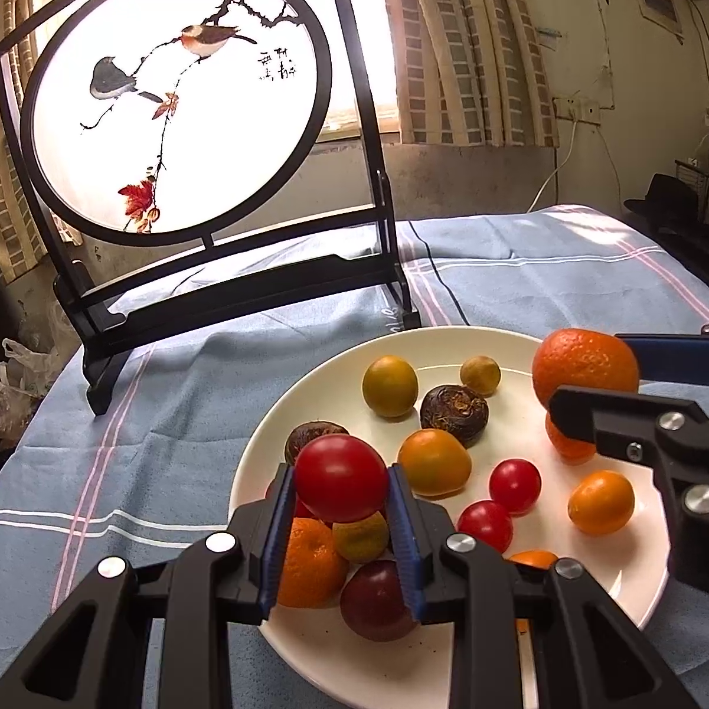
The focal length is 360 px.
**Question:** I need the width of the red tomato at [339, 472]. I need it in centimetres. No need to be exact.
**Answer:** 3 cm.

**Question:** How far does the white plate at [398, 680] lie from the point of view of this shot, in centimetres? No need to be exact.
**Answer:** 12 cm.

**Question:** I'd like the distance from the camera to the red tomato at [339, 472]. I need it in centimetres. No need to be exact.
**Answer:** 11 cm.

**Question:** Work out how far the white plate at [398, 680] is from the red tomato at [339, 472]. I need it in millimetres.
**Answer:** 109 mm.

